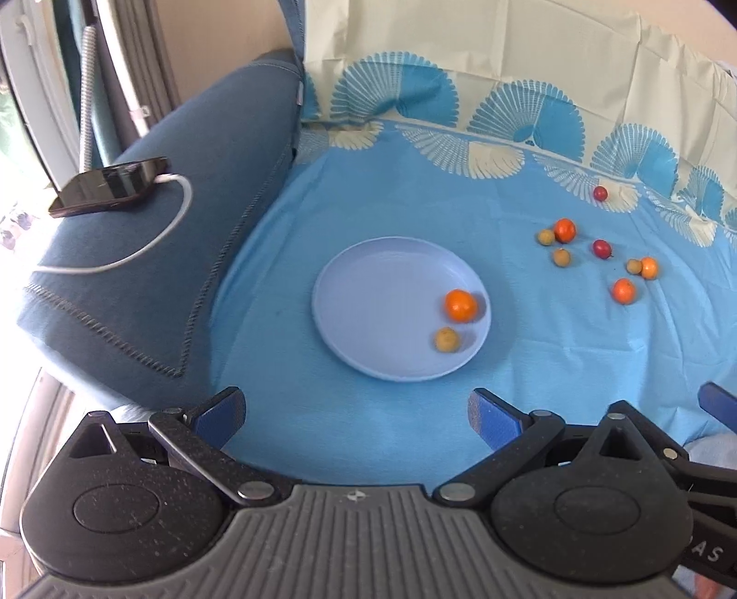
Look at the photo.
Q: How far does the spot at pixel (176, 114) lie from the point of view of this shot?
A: 39.9cm
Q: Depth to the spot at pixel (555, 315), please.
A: 38.7cm
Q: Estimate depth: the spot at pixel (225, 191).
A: 38.5cm
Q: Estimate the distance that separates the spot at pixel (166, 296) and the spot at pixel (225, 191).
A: 16.5cm
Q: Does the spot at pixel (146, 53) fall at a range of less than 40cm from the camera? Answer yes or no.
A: no
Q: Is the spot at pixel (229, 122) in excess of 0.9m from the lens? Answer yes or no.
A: no
